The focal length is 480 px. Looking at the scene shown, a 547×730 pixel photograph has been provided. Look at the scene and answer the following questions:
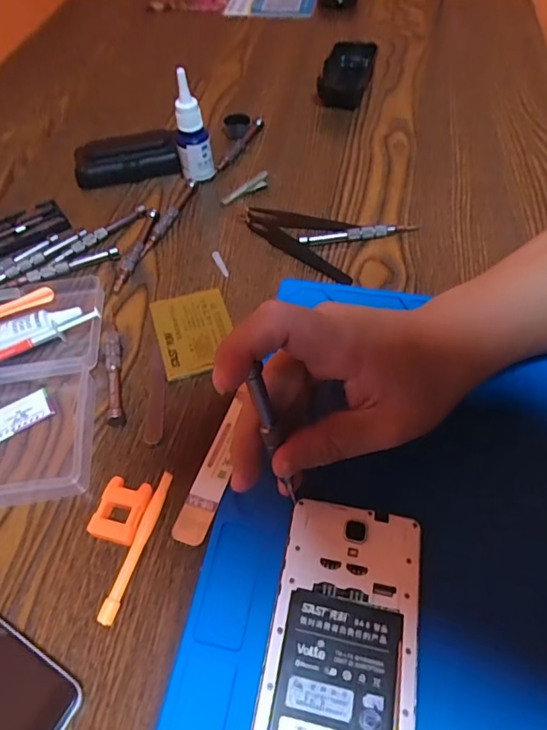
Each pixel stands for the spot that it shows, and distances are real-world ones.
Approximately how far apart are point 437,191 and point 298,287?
0.175m

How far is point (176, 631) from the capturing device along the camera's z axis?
0.806 feet

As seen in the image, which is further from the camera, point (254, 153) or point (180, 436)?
point (254, 153)

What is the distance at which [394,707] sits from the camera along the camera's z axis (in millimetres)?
219

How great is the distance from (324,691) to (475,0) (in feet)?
2.932

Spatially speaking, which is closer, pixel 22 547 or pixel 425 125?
pixel 22 547

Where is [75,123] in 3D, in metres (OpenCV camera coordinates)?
(-0.223, -0.272, 0.544)

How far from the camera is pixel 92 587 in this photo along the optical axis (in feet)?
0.852

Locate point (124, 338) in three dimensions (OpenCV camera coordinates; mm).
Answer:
(-109, -19, 354)

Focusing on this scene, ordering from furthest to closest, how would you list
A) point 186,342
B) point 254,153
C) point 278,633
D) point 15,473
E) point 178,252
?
1. point 254,153
2. point 178,252
3. point 186,342
4. point 15,473
5. point 278,633

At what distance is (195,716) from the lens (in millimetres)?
225

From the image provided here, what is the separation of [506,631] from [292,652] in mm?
113

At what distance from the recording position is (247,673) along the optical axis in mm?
231

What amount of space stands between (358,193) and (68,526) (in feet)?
1.184

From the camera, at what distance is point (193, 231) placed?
1.394 feet

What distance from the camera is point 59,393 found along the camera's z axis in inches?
13.03

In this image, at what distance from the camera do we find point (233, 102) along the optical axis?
0.546 metres

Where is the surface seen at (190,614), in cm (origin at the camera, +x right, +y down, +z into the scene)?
(-4.3, 12.9, 24.9)

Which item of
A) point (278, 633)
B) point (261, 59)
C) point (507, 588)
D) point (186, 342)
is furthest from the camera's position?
point (261, 59)

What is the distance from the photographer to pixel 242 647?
0.240 meters

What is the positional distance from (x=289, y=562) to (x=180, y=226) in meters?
0.301

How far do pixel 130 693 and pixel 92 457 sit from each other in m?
0.130

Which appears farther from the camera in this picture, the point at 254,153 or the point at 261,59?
the point at 261,59
